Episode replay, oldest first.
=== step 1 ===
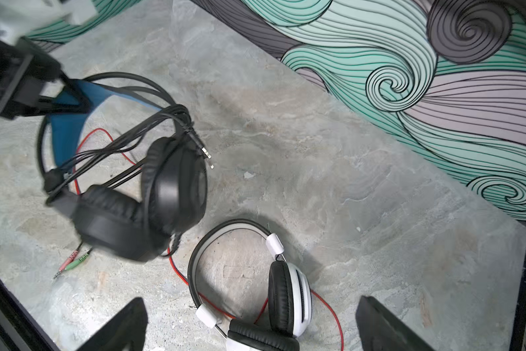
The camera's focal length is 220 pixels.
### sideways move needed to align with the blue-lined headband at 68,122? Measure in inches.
8.8 inches left

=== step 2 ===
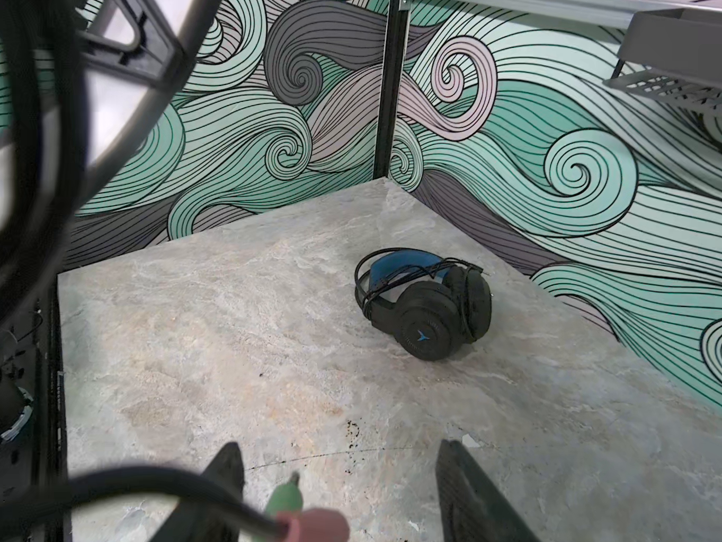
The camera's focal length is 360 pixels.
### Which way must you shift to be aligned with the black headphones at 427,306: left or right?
right

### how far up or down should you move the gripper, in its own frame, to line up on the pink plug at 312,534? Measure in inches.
0.2 inches down

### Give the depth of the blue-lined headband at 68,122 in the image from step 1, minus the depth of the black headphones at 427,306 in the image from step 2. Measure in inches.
-7.1 inches

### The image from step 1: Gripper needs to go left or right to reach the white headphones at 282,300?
right

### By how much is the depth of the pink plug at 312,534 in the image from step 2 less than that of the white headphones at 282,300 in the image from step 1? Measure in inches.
8.7 inches

